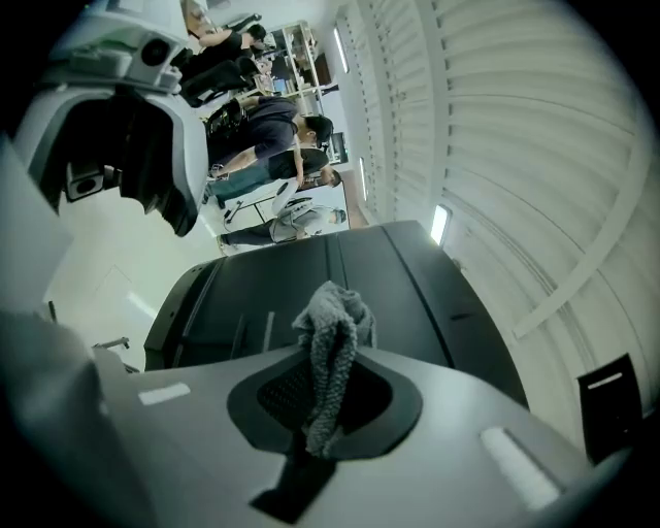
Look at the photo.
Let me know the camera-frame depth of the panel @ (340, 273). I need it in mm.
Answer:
284mm
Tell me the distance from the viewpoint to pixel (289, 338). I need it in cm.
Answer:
21.1cm
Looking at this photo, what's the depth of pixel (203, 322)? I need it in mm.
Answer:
260mm
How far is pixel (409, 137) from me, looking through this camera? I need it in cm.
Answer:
194.6cm
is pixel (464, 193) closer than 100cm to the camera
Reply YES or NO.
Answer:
NO
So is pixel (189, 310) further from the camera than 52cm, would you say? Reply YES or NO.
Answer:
NO
